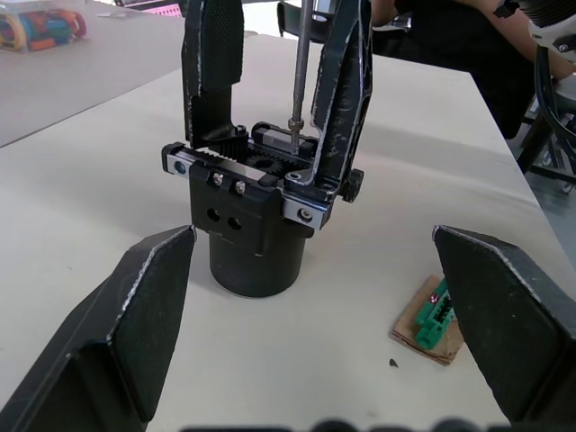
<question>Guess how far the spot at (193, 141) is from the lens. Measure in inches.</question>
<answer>Close to 6.0 inches.</answer>
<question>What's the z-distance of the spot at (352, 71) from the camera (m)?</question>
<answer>I'd estimate 0.114 metres.</answer>
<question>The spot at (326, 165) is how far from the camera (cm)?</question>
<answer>13.3 centimetres or so.</answer>
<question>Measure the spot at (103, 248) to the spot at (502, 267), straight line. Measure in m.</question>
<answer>About 0.183 metres, straight-line.</answer>
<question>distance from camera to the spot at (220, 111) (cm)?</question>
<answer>About 16.0 centimetres from the camera.</answer>
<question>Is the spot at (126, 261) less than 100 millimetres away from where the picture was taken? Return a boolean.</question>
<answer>true</answer>
